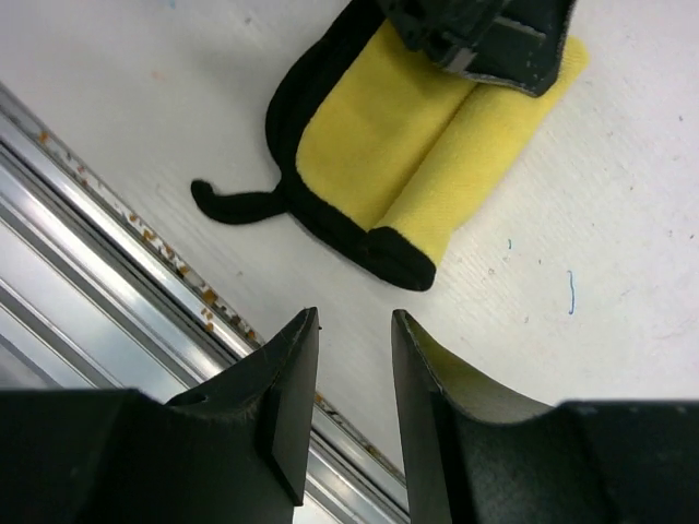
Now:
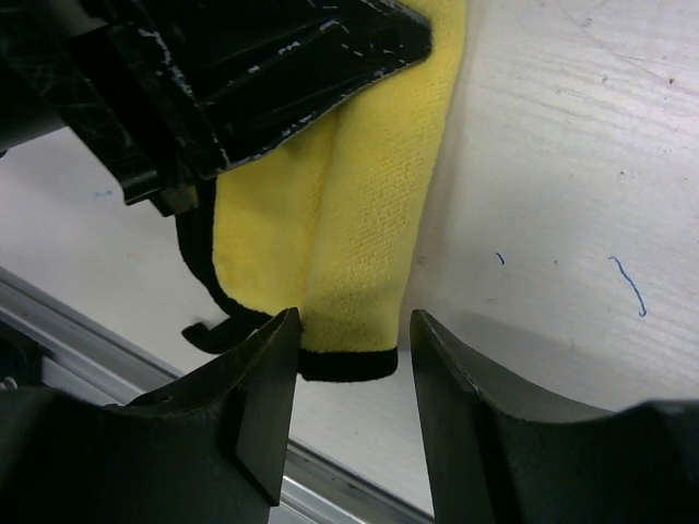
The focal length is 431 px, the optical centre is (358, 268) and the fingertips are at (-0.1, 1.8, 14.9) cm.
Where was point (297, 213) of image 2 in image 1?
[408, 136]
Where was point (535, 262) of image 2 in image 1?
[528, 255]
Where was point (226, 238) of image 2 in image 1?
[323, 120]
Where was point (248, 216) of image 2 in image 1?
[352, 115]
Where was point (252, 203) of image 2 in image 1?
[361, 108]
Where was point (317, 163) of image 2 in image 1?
[442, 111]
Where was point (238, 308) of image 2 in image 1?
[296, 185]
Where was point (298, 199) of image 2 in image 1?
[414, 128]
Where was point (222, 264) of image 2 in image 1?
[306, 140]
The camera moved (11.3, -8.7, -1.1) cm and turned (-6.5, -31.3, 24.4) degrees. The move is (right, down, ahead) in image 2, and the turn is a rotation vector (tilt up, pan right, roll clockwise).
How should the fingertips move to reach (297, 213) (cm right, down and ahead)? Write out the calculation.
In image 1: (408, 136)
Lens distortion: small
Corrected for the turn = (408, 136) rotated by (6.5, 31.3, -24.4) degrees = (597, -24)
Shift in x = 597 - 297 = 300 px
Pixels from centre = 597 - 358 = 239 px
Depth = (focal length * move right - pixels from centre * move ahead) / shift = (431 * 11.3 - 239 * (-1.1)) / 300 = (4870.3 - (-262.9)) / 300 = 5133.2 / 300 = 17.1 cm
Right of the camera = (x - centre x) * depth / focal length = (297 - 358) * 17.1 / 431 = -2.4 cm
Down from the camera = (y - centre y) * depth / focal length = (213 - 268) * 17.1 / 431 = -2.2 cm
From the fingertips = (right, down, depth) - fingertips = (-2.4, -2.2, 17.1) - (-0.1, 1.8, 14.9) = (-2.3, -4.0, 2.2) cm
Would the fingertips close on that exact spot? no
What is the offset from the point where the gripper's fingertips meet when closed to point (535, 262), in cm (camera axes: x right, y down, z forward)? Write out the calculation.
In image 1: (528, 255)
Lens distortion: small
Corrected for the turn = (528, 255) rotated by (6.5, 31.3, -24.4) degrees = (874, 9)
Shift in x = 874 - 535 = 339 px
Pixels from centre = 874 - 358 = 516 px
Depth = (focal length * move right - pixels from centre * move ahead) / shift = (431 * 11.3 - 516 * (-1.1)) / 339 = (4870.3 - (-567.6)) / 339 = 5437.9 / 339 = 16.0 cm
Right of the camera = (x - centre x) * depth / focal length = (535 - 358) * 16.0 / 431 = 6.6 cm
Down from the camera = (y - centre y) * depth / focal length = (262 - 268) * 16.0 / 431 = -0.2 cm
From the fingertips = (right, down, depth) - fingertips = (6.6, -0.2, 16.0) - (-0.1, 1.8, 14.9) = (6.7, -2.0, 1.1) cm
Would the fingertips close on that exact spot? no
